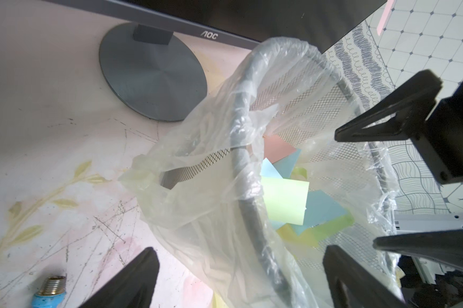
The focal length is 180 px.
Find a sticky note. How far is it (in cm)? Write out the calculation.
Location: (285, 193)
Opposite edges: (280, 221), (285, 179)
Span in pixels = √((285 - 280)² + (221 - 179)²) = 42 px
Physical span ≈ 5.3 cm
Distance from the camera = focal length × physical span / span in pixels = 180 × 5.3 / 42 = 22.7 cm
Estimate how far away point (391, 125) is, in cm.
18.9
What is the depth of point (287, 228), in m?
0.227
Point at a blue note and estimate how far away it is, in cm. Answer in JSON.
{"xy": [285, 165], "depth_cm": 25.8}
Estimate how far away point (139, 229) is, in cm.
28.0
